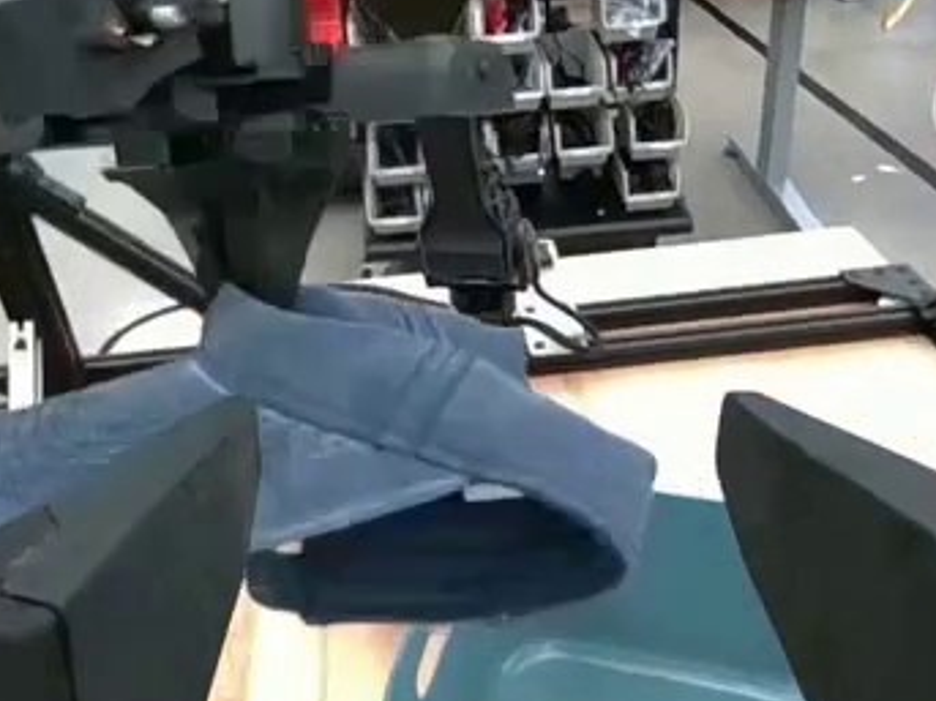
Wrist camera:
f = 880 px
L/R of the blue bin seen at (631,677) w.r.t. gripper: right
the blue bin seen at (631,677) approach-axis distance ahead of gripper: 28 cm
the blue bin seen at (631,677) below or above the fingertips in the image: below
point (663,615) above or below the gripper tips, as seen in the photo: below
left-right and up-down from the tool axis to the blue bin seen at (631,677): right 12 cm / down 32 cm
